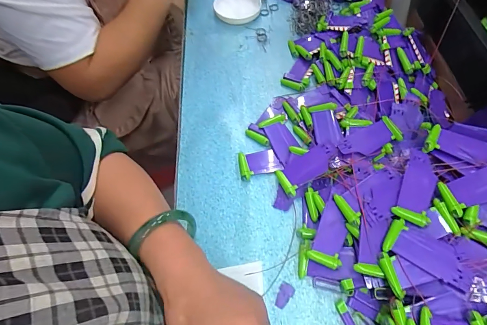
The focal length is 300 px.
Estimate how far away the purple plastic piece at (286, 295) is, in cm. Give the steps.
Endpoints: (290, 284), (276, 307)
Physical span ≈ 3.1 cm
Span in the image = sqrt((290 - 276)^2 + (307 - 284)^2) = 27 px
Depth = focal length * physical span / span in the image = 300 * 3.1 / 27 = 34.4 cm
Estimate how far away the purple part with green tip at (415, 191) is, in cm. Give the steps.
Endpoints: (426, 154), (406, 220)
Physical span ≈ 8.2 cm
Span in the image = sqrt((426 - 406)^2 + (220 - 154)^2) = 69 px
Depth = focal length * physical span / span in the image = 300 * 8.2 / 69 = 35.7 cm
